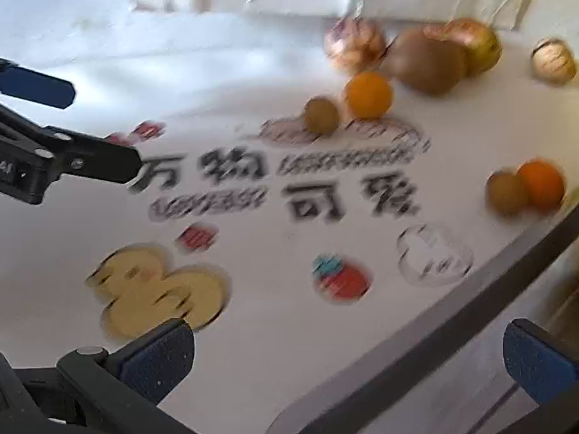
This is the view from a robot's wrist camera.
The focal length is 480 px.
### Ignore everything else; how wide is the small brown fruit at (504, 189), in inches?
1.0 in

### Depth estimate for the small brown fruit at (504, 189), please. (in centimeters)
28.2 cm

